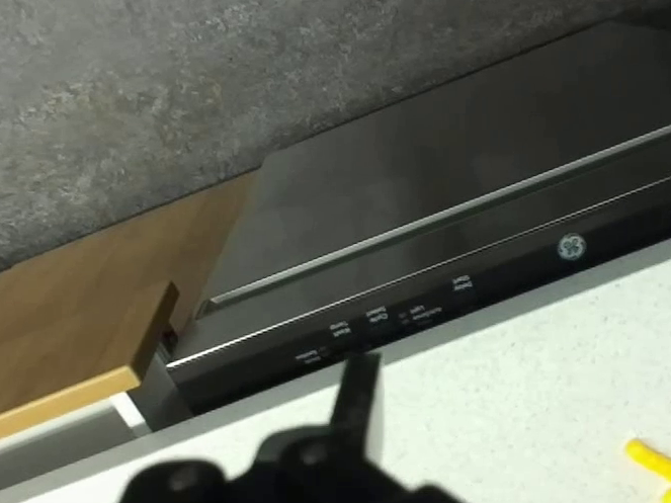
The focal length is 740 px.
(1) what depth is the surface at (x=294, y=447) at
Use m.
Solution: Approximately 0.117 m.
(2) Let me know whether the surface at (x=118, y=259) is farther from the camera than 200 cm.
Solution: no
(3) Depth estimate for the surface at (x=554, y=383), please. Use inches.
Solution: Its depth is about 21.0 in.
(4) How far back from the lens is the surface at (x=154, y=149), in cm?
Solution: I'd estimate 131.8 cm.
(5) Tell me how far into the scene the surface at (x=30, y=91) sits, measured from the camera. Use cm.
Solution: Its depth is about 128.3 cm.
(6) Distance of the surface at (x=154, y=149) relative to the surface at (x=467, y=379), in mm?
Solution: Looks like 918 mm.
